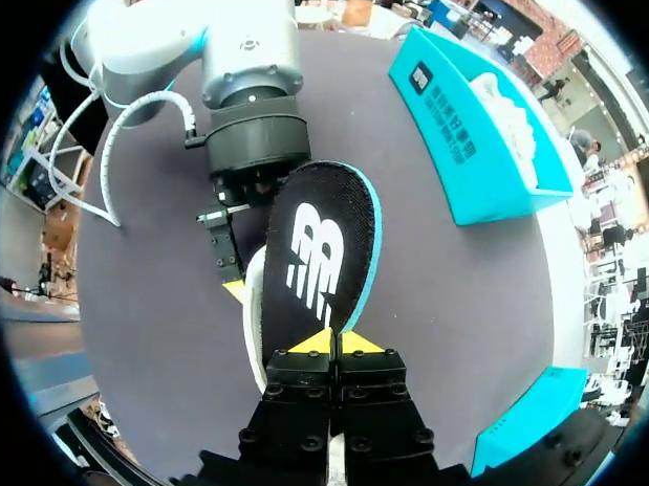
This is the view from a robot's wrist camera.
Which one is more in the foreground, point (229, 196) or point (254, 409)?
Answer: point (229, 196)
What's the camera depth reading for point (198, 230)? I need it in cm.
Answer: approximately 24.0 cm
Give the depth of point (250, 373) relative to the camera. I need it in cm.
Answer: approximately 21.2 cm
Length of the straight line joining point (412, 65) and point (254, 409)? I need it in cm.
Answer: approximately 58.7 cm
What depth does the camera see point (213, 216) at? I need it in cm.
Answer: approximately 17.1 cm
